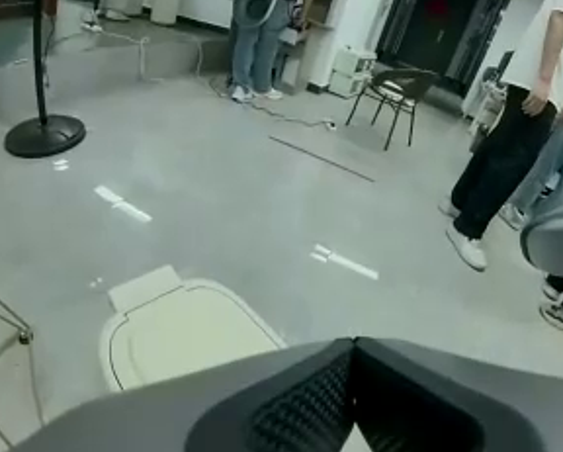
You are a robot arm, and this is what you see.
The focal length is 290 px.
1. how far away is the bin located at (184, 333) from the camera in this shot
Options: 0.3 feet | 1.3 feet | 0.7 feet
1.3 feet
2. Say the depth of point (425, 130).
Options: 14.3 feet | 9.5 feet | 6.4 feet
9.5 feet
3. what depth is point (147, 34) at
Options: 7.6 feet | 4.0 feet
7.6 feet
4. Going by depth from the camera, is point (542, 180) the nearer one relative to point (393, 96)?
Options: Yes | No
Yes
